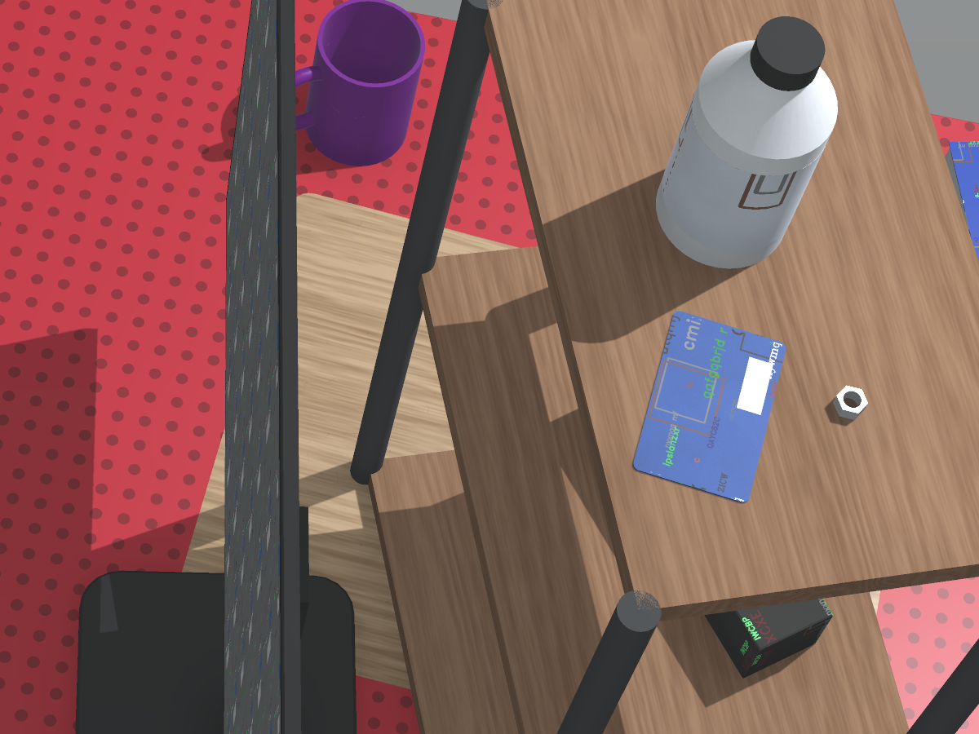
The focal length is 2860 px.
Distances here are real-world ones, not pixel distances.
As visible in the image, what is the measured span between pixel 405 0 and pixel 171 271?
0.549m

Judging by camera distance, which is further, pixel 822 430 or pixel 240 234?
pixel 240 234

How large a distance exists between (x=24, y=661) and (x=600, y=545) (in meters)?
0.410

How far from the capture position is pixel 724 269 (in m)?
1.328

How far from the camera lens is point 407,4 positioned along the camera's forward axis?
93.17 inches

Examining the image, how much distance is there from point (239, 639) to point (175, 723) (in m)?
0.258

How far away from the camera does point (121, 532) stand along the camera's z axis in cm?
179.4

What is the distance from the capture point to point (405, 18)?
6.231ft

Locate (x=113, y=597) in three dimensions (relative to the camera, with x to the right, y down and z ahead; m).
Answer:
(-0.232, 0.142, 1.762)

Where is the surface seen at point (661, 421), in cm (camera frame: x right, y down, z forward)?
(7.7, 2.4, 128.3)

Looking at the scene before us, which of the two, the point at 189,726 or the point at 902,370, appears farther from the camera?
the point at 189,726

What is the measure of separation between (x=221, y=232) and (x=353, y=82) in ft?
0.456

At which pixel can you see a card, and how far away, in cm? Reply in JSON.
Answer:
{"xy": [710, 407], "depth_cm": 129.1}

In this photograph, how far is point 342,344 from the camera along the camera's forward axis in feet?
6.173

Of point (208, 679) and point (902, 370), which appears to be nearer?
point (902, 370)

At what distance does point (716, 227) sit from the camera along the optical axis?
1299 mm

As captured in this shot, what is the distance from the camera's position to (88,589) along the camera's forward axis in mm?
1762

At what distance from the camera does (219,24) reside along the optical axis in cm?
198.7

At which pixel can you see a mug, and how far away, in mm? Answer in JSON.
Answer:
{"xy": [367, 56], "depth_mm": 1953}
